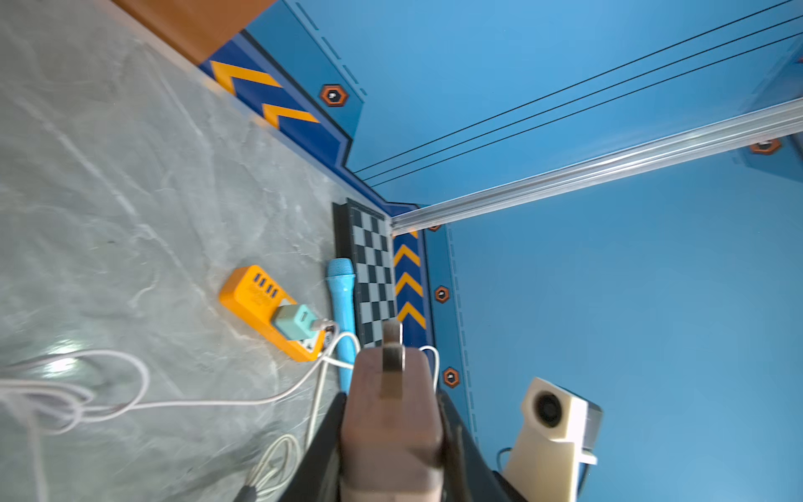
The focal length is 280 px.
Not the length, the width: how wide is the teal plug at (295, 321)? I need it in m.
About 0.050 m across.

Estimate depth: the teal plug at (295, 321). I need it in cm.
The teal plug at (295, 321) sits about 33.6 cm away.

